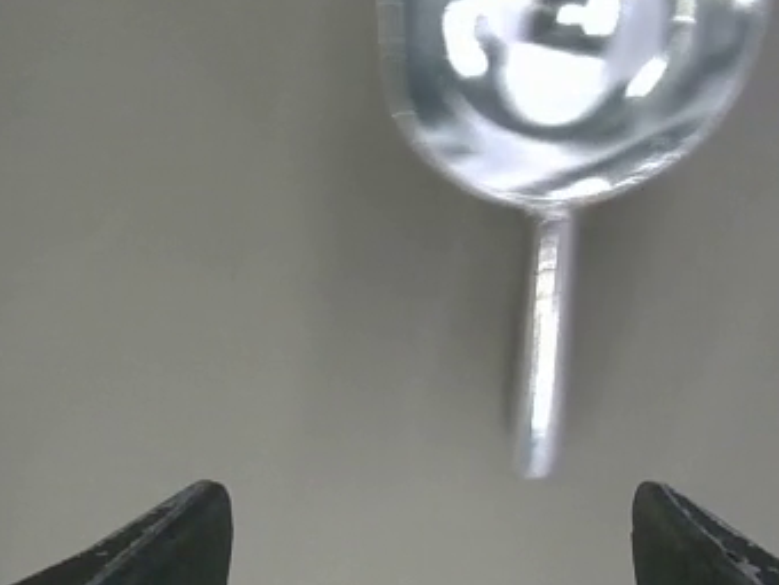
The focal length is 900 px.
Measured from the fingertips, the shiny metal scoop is 83 millimetres away.
